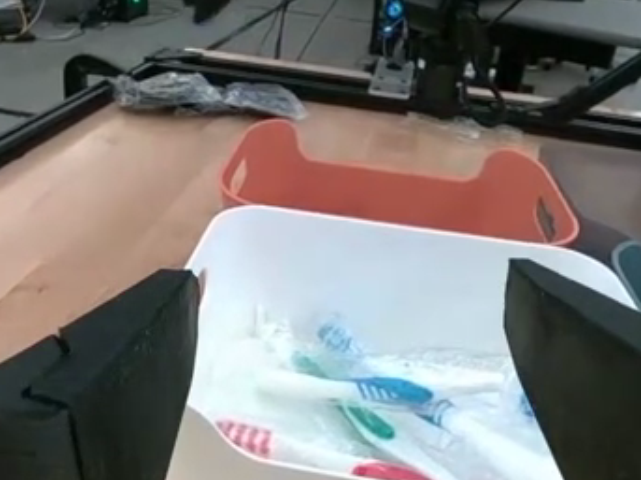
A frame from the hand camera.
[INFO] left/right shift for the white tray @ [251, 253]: left: 1.3 inches
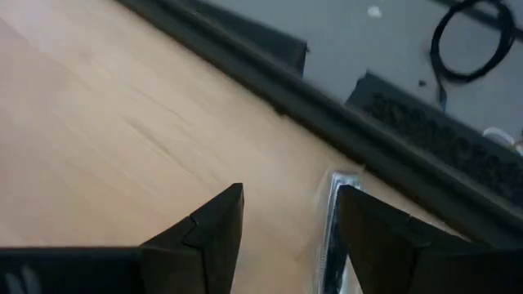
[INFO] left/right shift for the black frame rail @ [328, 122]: right: 1.2 inches
